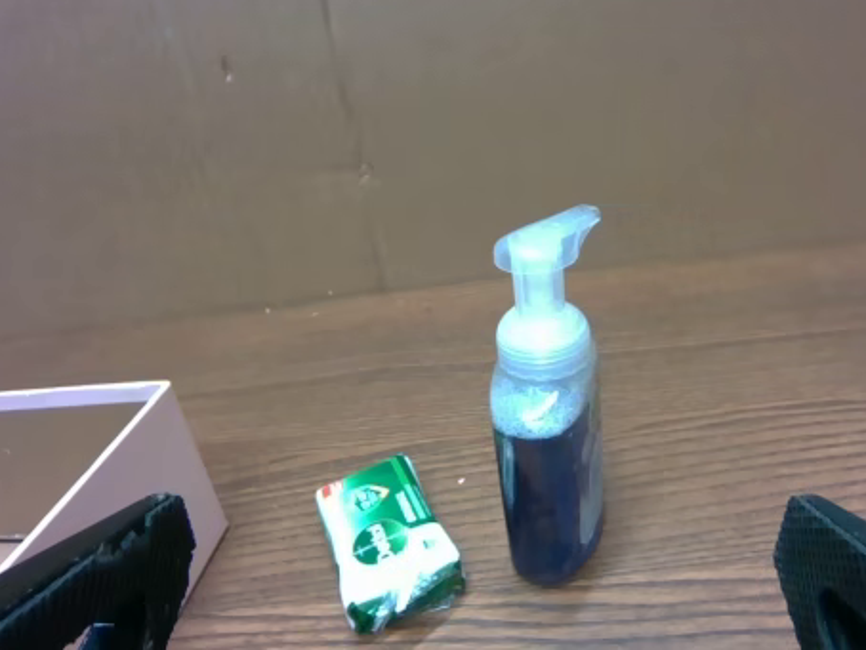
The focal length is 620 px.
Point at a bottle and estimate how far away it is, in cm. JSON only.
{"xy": [546, 384], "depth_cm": 26.4}
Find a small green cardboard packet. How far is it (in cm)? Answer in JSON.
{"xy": [393, 548], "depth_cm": 29.9}
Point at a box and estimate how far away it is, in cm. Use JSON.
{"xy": [4, 467], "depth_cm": 35.2}
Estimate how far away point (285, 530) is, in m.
0.357
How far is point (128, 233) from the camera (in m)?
0.613
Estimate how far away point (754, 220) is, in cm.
60.6
